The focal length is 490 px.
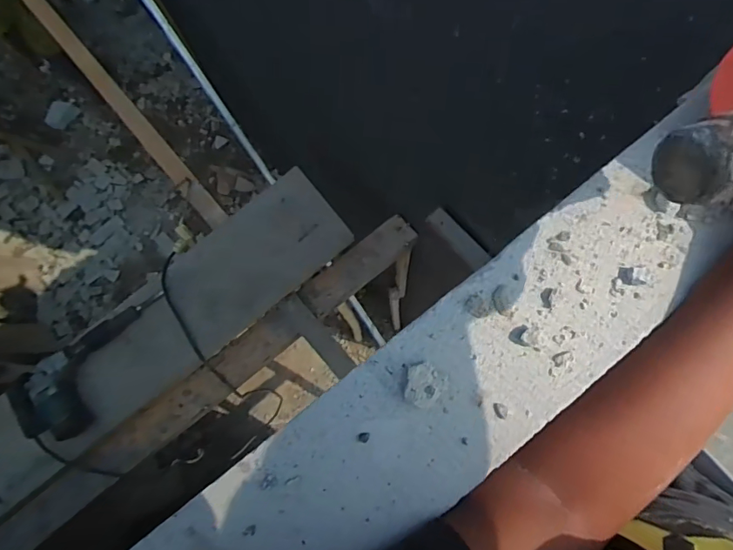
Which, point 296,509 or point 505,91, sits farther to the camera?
point 505,91

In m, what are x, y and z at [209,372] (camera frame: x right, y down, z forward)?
(-0.452, 0.281, 1.442)

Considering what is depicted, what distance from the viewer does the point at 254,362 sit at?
4.870 ft

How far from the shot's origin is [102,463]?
1382mm

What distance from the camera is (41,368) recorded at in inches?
52.95

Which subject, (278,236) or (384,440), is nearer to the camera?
(384,440)

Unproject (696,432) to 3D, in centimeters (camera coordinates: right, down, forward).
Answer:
(20.7, 9.9, 30.9)

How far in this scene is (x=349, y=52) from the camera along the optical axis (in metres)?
1.217

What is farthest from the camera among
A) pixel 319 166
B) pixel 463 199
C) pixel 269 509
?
pixel 319 166

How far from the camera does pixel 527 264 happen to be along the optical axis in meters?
0.328

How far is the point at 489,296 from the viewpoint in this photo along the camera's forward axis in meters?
0.323

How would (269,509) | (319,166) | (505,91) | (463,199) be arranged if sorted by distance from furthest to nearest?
1. (319,166)
2. (463,199)
3. (505,91)
4. (269,509)

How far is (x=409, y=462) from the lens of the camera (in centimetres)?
30.4

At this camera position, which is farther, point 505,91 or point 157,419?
point 157,419

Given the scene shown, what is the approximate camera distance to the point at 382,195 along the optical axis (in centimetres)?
152.4

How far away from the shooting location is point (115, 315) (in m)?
1.457

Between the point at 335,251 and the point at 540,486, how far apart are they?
4.076 feet

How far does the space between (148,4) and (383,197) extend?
1589 mm

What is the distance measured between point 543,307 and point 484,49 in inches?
19.85

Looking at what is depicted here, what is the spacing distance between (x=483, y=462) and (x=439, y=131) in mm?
1050

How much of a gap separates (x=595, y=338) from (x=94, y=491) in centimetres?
153.2

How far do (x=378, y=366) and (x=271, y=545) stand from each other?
121 mm

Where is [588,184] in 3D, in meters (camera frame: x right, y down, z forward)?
(0.153, -0.062, 0.336)
